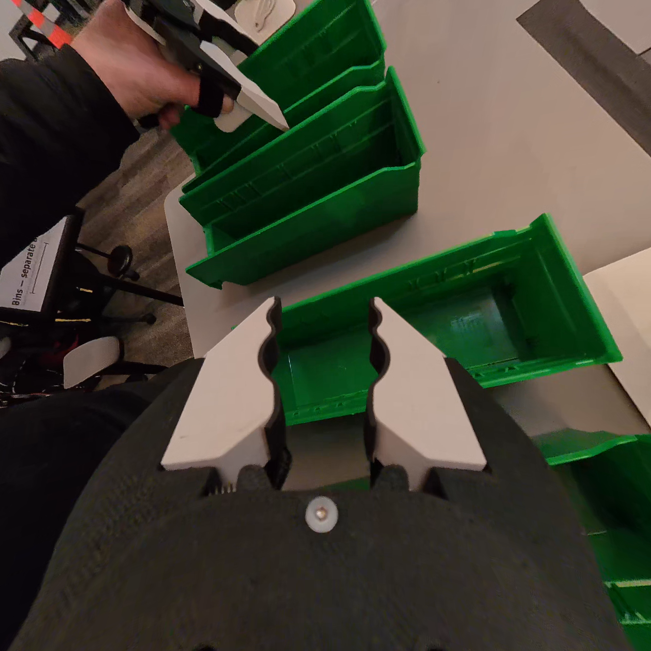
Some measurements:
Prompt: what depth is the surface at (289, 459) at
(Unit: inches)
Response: The camera depth at the surface at (289, 459) is 13.3 inches.

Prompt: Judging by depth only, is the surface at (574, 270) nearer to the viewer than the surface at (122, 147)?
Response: yep

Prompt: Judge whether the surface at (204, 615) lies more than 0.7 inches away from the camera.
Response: yep

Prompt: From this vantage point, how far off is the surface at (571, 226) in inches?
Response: The z-distance from the camera to the surface at (571, 226) is 10.5 inches.

